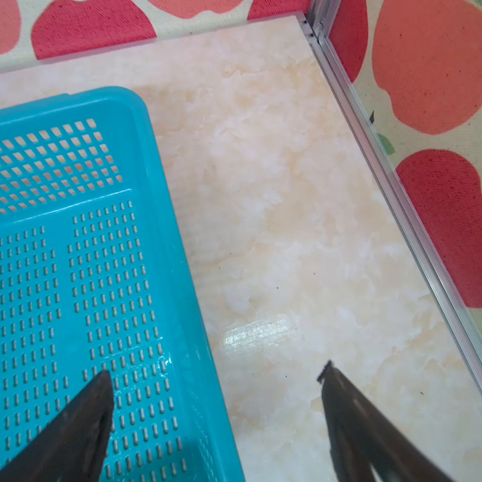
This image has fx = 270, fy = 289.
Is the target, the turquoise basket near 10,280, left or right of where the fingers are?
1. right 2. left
2.
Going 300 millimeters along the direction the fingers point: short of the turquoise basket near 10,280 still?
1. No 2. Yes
1.
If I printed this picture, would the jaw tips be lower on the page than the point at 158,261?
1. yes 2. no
1.
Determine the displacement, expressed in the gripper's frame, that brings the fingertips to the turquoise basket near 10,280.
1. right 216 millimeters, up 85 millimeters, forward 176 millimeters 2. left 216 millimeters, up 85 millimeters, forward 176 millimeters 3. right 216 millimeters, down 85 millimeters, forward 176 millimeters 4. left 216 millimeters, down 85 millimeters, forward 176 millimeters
4.
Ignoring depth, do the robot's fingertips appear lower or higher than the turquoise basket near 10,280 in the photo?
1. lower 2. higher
1.
